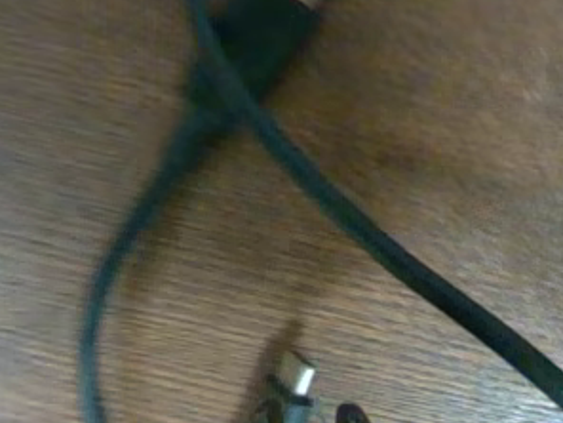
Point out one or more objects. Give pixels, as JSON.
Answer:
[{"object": "cables", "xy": [474, 322]}]

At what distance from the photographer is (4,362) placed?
0.14 meters

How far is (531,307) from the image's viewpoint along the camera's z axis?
4.56 inches

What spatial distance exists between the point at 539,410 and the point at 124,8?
11.3 centimetres

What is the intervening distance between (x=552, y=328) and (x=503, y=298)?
11 mm

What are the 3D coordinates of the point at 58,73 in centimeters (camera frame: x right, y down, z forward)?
(-4.5, -2.8, 12.7)

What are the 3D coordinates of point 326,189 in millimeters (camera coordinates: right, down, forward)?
(9, -4, 119)

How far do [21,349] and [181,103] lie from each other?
0.06 metres

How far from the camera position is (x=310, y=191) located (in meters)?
0.12

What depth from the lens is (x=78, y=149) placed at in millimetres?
128

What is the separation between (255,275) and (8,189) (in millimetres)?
55

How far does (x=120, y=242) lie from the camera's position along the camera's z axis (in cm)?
12.8

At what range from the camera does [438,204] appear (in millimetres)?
117

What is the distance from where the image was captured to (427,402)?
121 millimetres

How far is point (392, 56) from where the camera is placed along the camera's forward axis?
0.12 metres
